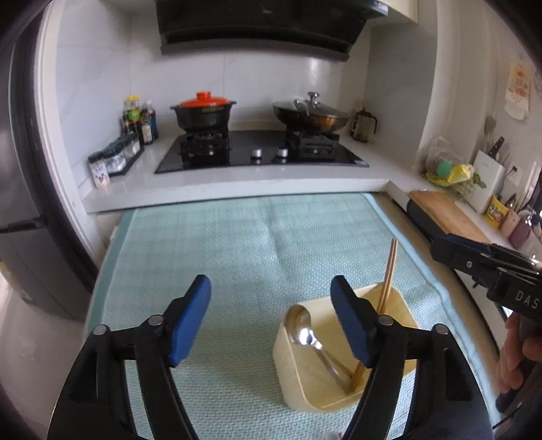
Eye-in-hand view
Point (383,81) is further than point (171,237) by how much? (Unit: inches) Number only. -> 12.4
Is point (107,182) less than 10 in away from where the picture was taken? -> no
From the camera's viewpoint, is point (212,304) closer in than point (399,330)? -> no
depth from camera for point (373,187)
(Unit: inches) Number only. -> 25.5
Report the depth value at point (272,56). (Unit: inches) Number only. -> 30.5
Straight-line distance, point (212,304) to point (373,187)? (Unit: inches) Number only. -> 24.1
